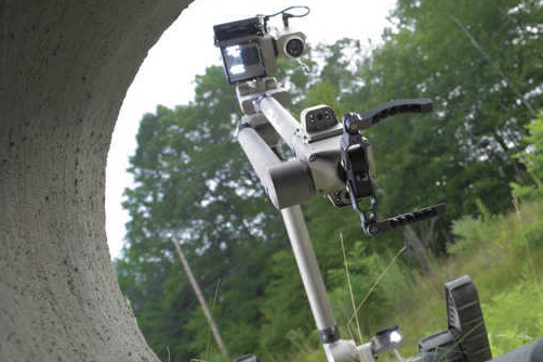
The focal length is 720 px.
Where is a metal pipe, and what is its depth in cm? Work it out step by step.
Position in the image: (308, 268)
Opposite edges: (289, 207), (328, 330)
Size in pixels = sqrt((328 - 289)**2 + (330 - 207)**2) = 129 px
True size ~ 26.2 cm
Distance from the camera = focal length * true size / size in pixels = 720 * 26.2 / 129 = 146.2 cm
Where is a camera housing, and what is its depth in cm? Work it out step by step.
Position in the image: (254, 48)
Opposite edges: (220, 50), (305, 43)
Size in pixels = sqrt((305 - 220)**2 + (50 - 43)**2) = 85 px
True size ~ 17.5 cm
Distance from the camera = focal length * true size / size in pixels = 720 * 17.5 / 85 = 148.2 cm
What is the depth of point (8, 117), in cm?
77.4
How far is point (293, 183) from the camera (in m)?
1.19
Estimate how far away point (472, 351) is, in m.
1.43
